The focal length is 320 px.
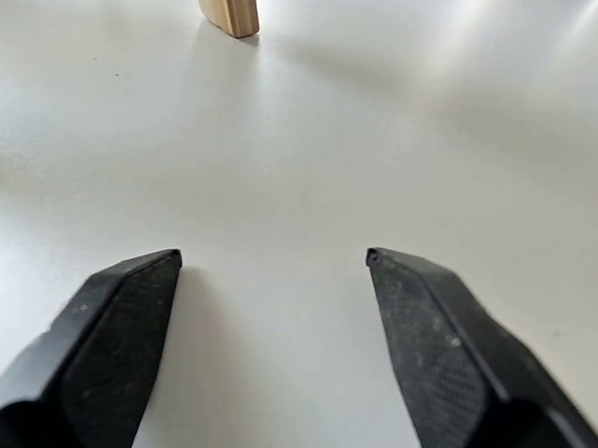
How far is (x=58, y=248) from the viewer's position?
0.328 feet

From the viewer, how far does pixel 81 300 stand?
6.0cm

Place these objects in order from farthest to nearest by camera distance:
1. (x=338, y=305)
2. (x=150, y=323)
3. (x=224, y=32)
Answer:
(x=224, y=32) > (x=338, y=305) > (x=150, y=323)

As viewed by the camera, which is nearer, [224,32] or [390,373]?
[390,373]

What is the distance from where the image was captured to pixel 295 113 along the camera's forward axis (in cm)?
15.7

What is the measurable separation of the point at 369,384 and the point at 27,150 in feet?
0.50

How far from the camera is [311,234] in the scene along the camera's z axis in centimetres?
11.2

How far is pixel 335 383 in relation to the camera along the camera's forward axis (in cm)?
8.3

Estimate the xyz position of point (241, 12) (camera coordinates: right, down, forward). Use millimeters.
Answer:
(-33, -119, 184)

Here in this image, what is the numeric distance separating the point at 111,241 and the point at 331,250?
7.4 cm

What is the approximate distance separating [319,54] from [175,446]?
7.86 inches

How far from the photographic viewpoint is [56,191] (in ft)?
0.37

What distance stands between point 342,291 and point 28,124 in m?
0.15

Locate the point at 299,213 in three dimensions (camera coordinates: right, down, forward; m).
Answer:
(0.000, -0.004, 0.118)

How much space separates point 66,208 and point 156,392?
0.241 ft

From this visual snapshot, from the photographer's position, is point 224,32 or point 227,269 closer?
point 227,269

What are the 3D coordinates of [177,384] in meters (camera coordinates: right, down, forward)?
(-0.032, 0.042, 0.080)

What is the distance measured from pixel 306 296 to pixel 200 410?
0.04 metres

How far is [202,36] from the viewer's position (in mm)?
196

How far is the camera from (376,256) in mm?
92

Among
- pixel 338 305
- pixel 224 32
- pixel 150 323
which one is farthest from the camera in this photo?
pixel 224 32

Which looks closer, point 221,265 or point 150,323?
point 150,323

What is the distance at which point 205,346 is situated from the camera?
0.09 metres
